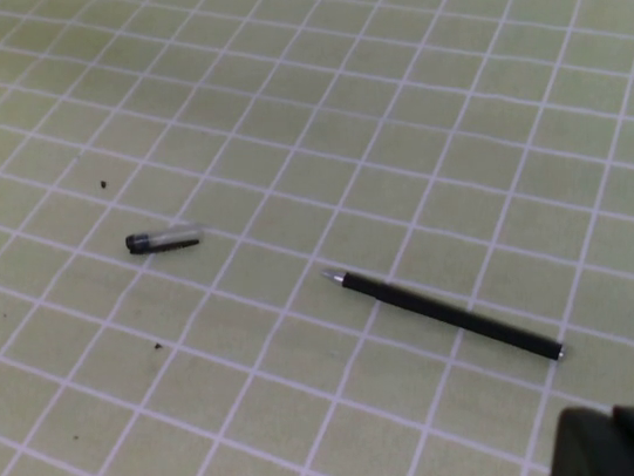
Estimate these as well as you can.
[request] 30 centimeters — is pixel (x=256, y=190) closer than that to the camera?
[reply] no
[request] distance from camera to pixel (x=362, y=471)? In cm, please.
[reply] 32.0 centimeters
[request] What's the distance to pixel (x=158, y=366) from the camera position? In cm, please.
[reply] 35.9 centimeters
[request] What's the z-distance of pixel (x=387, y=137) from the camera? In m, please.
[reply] 0.431 meters
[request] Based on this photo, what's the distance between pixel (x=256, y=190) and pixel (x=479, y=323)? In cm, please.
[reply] 15.1 centimeters
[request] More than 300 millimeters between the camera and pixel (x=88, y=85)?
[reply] yes
